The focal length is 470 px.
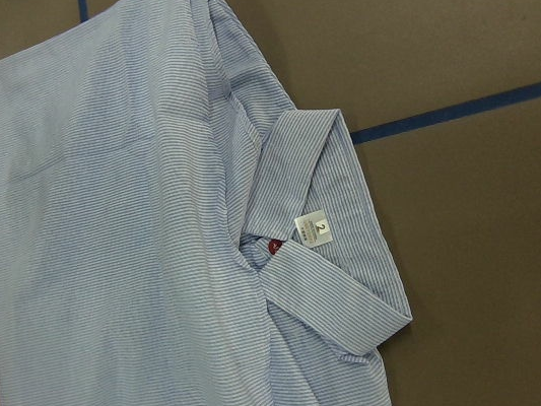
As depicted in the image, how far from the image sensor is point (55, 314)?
16.56 inches

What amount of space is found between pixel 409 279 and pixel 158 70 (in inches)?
10.43

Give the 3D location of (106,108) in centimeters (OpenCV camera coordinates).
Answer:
(-15.4, -8.9, 43.6)

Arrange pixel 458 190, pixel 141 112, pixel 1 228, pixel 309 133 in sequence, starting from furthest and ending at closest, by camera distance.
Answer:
1. pixel 1 228
2. pixel 141 112
3. pixel 309 133
4. pixel 458 190

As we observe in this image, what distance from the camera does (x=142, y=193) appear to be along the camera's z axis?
0.413m

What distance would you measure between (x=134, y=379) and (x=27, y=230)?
0.179m

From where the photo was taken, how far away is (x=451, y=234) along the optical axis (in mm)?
332

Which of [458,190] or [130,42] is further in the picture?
[130,42]

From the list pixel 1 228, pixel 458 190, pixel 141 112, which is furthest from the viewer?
pixel 1 228

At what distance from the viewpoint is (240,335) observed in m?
0.355

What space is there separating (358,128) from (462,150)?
75 mm

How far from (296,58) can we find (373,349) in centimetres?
23.4

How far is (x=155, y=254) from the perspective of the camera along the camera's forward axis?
40.1 cm

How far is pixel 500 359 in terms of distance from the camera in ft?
1.031

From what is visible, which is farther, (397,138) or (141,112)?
(141,112)

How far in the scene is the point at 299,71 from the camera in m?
0.382

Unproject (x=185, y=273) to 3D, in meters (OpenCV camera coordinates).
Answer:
(-0.066, 0.055, 0.361)

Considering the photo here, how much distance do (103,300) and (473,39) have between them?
36.3cm

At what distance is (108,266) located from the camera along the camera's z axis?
414 mm

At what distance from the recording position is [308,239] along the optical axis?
36.2 cm

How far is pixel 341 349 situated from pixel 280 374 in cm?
5.0

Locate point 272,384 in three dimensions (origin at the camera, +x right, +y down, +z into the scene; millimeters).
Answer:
(2, 138, 356)

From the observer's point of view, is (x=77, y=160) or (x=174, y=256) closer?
(x=174, y=256)
